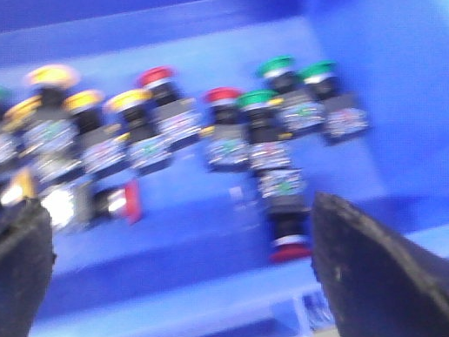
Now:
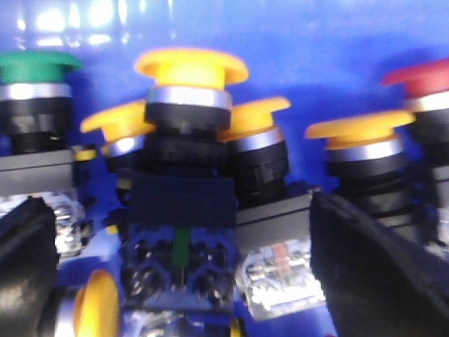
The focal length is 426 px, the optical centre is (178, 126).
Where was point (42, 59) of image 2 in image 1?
out of view
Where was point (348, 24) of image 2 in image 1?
[126, 68]
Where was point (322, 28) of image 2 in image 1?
[115, 71]
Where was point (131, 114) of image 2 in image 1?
[29, 100]
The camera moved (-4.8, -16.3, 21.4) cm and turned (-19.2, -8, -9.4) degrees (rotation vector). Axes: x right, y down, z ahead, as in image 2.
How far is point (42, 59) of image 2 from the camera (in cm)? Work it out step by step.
Match in image 1: out of view, so can't triangulate
Estimated depth ≈ 15.6 cm
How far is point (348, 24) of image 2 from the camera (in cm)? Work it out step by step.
Match in image 1: (126, 68)
Lens distortion: small
Corrected for the turn = (126, 68) rotated by (19.2, 8, 9.4) degrees = (207, -93)
Parallax in x = 207 − 348 = -141 px
Pixels from centre = 207 − 178 = 29 px
Depth = (focal length × move right − pixels from centre × move ahead) ÷ parallax = (426 × (-4.8) − 29 × 21.4) ÷ (-141) = (-2044.8 − 620.6) ÷ (-141) = -2665.4 ÷ (-141) = 18.9 cm
